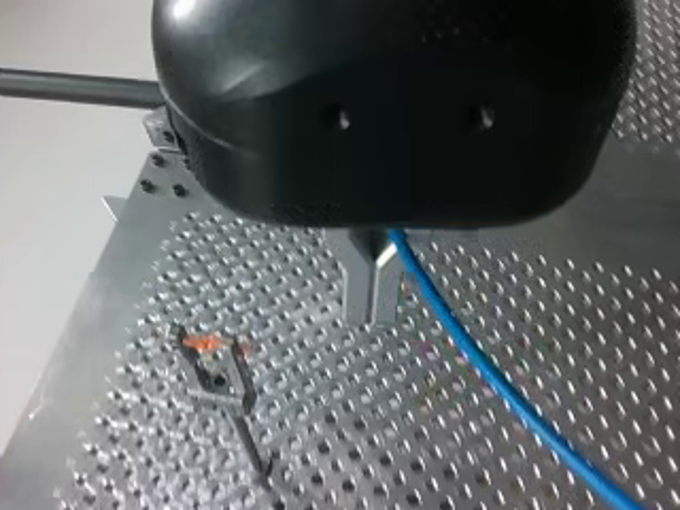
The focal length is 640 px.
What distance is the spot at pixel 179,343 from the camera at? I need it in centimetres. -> 28.1 centimetres.
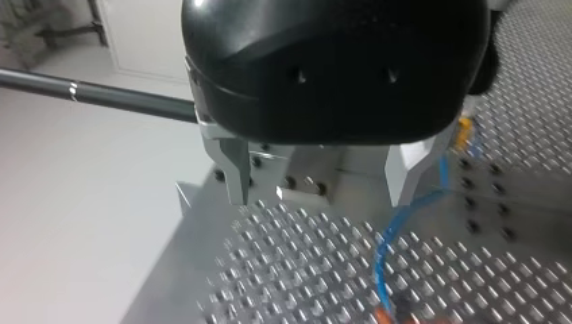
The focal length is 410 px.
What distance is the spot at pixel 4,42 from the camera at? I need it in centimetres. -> 174.3 centimetres.
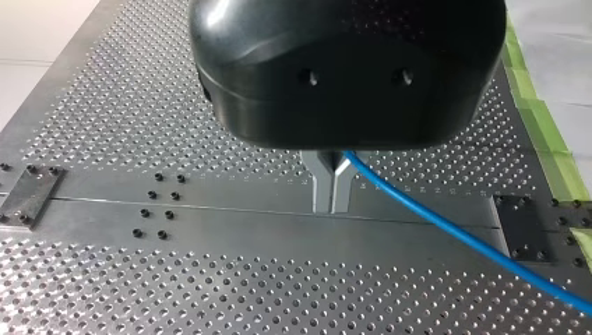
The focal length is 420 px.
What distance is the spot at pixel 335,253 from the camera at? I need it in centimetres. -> 50.6 centimetres.
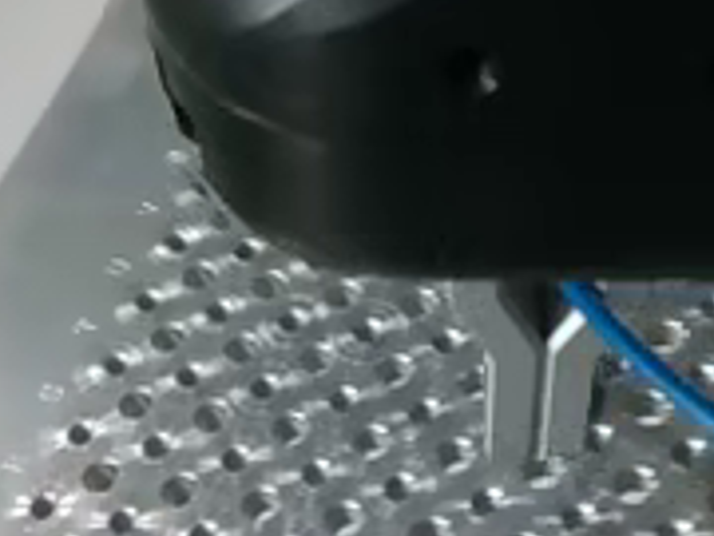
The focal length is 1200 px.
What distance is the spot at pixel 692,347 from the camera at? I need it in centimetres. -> 26.8 centimetres.
